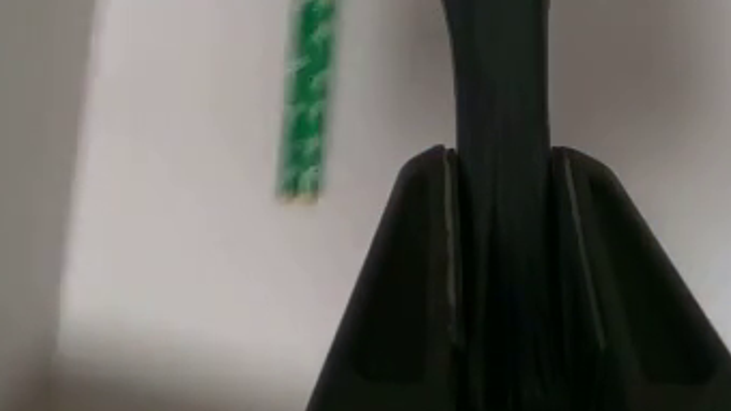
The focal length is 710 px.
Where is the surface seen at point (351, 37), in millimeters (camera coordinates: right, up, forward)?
(-4, 61, 256)

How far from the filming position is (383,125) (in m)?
0.254

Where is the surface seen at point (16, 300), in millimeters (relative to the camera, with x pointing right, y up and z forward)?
(-124, -34, 269)

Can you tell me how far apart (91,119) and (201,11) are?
59mm

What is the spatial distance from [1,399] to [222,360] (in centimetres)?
7.8

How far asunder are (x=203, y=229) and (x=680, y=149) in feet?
0.573

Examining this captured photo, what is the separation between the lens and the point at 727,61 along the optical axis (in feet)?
0.713

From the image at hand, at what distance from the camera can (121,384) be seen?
28.5 centimetres

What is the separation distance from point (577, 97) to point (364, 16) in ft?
0.268

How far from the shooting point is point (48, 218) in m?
0.276

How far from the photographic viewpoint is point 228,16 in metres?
0.265

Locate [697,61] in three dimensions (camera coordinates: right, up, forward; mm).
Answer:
(110, 48, 220)

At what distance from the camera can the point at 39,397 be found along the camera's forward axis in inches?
11.36

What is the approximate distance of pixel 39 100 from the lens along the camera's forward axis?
260mm

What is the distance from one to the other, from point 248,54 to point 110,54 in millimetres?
54

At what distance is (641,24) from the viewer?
223 millimetres

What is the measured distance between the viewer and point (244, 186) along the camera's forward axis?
0.268m

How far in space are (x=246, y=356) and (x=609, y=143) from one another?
154 mm
